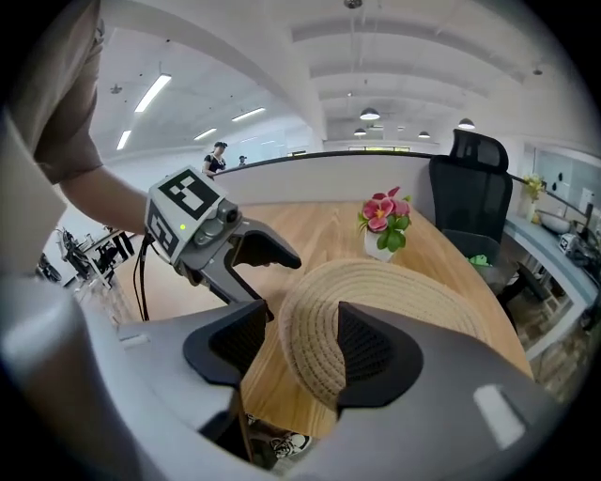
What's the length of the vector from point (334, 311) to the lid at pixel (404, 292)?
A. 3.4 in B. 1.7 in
A. 3.4 in
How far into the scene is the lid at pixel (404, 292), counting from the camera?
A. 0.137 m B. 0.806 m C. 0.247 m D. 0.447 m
A. 0.137 m
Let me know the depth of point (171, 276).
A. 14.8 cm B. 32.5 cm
B. 32.5 cm
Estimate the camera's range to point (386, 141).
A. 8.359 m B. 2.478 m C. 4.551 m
C. 4.551 m
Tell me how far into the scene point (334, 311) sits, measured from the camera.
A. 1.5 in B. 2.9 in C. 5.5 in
C. 5.5 in
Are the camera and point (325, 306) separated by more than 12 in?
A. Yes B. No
B. No
